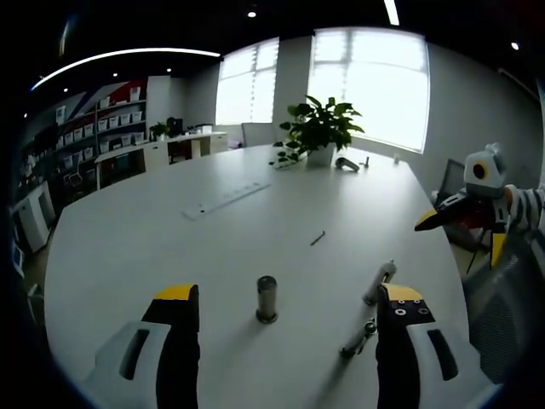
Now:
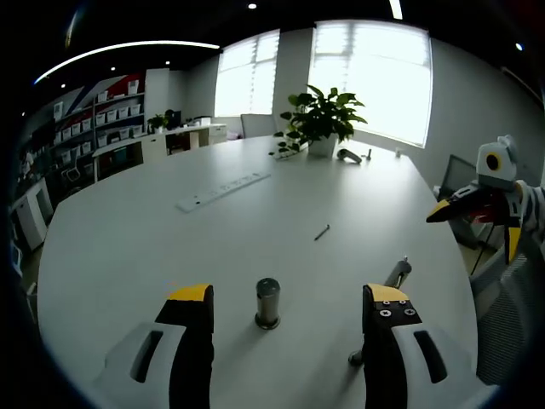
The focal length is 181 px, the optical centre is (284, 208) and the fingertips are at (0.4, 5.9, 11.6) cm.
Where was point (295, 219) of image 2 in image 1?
[293, 226]
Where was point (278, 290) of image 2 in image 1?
[275, 285]
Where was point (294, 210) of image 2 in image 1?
[292, 217]
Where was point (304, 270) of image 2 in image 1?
[300, 272]
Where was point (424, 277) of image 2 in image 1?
[415, 278]
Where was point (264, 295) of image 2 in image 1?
[263, 290]
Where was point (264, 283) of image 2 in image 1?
[263, 280]
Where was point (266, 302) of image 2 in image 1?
[265, 297]
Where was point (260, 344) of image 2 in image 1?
[259, 337]
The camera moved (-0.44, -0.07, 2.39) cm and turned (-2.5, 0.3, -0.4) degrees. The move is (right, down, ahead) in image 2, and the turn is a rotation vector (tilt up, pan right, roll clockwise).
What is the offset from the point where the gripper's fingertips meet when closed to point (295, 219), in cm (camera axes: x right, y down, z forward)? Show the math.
Match in image 1: (293, 226)
Lens distortion: small
With the camera's turn undone = (293, 226) rotated by (2.5, -0.3, 0.4) degrees = (292, 218)
Disparity in x = 292 − 295 = -3 px, too small to triangulate
Depth ≈ 34.3 cm
Right of the camera = (x − centre x) × depth ÷ focal length = (295 − 284) × 34.3 ÷ 181 = 2.1 cm
Down from the camera = (y − centre y) × depth ÷ focal length = (219 − 208) × 34.3 ÷ 181 = 2.1 cm
Offset = (right, down, depth) − fingertips = (2.1, 2.1, 34.3) − (0.4, 5.9, 11.6) = (1.7, -3.8, 22.7) cm
Would the fingertips close on that exact spot? no
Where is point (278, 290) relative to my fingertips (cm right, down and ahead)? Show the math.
Match in image 1: (275, 285)
Lens distortion: small
With the camera's turn undone = (275, 285) rotated by (2.5, -0.3, 0.4) degrees = (274, 276)
Disparity in y = 276 − 290 = -14 px
Pixels from centre = 276 − 208 = 68 px
Depth = (focal length × move down − pixels from centre × move ahead) ÷ disparity = (181 × (-0.07) − 68 × 2.39) ÷ (-14) = (-12.67 − 162.52) ÷ (-14) = -175.19 ÷ (-14) = 12.5 cm
Right of the camera ≈ -0.5 cm
Down from the camera ≈ 6.1 cm
Offset = (right, down, depth) − fingertips = (-0.5, 6.1, 12.5) − (0.4, 5.9, 11.6) = (-0.9, 0.2, 0.9) cm
Would the fingertips close on that exact spot? maybe
